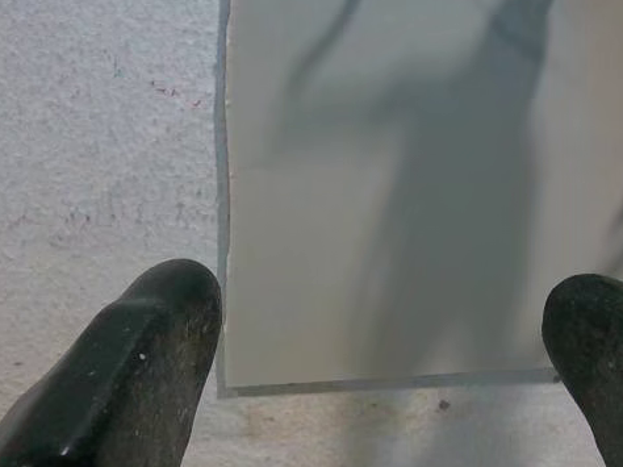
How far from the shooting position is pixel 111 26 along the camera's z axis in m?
0.161

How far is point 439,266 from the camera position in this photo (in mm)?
203

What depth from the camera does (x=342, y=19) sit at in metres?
0.166

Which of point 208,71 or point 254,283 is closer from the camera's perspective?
point 208,71

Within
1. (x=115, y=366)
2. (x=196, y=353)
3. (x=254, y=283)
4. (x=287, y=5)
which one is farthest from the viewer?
(x=254, y=283)

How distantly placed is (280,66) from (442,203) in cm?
7.4

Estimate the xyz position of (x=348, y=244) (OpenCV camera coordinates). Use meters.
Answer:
(0.014, 0.004, 0.195)

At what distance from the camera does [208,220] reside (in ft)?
0.606

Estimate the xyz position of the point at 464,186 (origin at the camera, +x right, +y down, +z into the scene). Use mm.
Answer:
(55, -17, 191)

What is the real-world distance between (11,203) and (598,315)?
0.169 metres

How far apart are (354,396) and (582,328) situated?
0.139 m

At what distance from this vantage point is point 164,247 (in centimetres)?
18.7

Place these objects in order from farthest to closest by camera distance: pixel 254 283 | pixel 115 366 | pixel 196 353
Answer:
pixel 254 283, pixel 196 353, pixel 115 366

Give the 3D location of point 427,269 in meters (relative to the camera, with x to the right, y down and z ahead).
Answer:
(0.045, 0.014, 0.202)

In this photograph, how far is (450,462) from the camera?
22.6 cm

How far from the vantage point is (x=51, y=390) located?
0.210 feet

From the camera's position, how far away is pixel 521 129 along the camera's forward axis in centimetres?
18.5

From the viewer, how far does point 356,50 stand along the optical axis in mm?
169

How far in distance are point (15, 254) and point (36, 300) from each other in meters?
0.017

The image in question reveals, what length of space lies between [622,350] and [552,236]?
0.136 meters

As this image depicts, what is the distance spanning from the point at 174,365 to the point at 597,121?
17.4cm

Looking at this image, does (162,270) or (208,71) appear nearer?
(162,270)

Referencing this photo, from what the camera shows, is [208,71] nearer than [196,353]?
No
